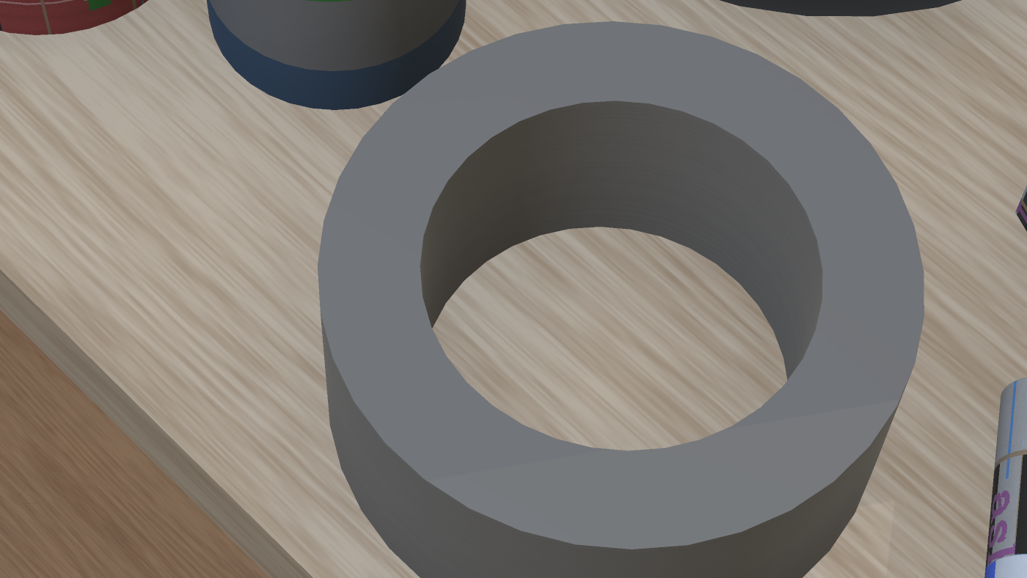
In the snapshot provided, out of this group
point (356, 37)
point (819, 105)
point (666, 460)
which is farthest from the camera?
point (356, 37)

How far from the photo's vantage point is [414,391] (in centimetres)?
42.1

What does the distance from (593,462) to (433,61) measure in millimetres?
129

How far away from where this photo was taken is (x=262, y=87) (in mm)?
509

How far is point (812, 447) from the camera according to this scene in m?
0.418

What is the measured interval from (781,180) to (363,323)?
0.087 meters

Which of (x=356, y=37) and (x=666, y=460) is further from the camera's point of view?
(x=356, y=37)

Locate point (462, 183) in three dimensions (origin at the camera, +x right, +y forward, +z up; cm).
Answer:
(-1.0, 45.2, 2.1)

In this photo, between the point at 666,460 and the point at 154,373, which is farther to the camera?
the point at 154,373

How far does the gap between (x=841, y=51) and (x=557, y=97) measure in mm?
95

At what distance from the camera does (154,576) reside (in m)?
1.268

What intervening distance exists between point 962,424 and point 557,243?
0.305 feet

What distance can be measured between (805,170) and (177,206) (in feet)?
0.450

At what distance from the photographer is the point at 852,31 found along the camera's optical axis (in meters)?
0.524

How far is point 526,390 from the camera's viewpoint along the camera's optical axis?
476 mm

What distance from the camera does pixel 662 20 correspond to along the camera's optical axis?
0.523 m

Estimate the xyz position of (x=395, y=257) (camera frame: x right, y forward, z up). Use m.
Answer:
(-0.022, 0.435, 0.006)

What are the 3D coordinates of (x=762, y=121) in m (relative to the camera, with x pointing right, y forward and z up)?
(0.049, 0.453, 0.033)

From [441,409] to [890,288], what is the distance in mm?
88

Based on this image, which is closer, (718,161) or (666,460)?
(666,460)

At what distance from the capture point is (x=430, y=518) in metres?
0.426

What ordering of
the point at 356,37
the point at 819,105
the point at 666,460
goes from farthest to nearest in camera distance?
the point at 356,37
the point at 819,105
the point at 666,460

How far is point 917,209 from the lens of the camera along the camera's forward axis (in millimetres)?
501
